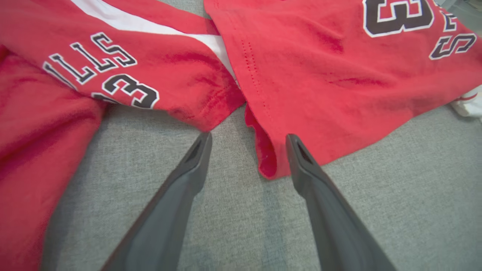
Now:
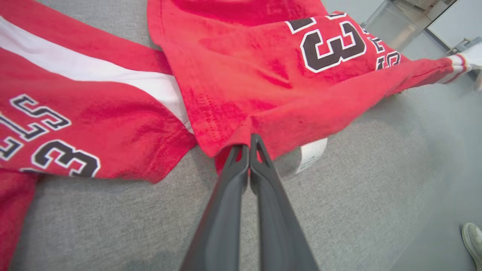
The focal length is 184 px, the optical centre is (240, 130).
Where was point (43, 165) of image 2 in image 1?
[110, 92]
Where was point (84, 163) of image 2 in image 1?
[145, 94]
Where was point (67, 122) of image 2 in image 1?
[134, 61]
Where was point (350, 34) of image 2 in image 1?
[418, 1]
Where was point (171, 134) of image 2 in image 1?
[222, 88]
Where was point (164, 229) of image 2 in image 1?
[209, 175]
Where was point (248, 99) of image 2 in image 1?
[302, 59]
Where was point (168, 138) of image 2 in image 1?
[219, 92]
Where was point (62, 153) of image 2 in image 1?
[128, 83]
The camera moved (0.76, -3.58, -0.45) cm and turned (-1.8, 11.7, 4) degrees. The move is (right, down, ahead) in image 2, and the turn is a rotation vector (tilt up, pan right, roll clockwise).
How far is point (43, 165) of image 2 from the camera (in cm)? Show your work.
Same point in image 1: (110, 92)
Lens distortion: too large to triangulate
Depth: about 8.5 cm
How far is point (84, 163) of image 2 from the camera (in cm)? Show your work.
Same point in image 1: (145, 94)
Lens distortion: too large to triangulate
Depth: about 9.2 cm
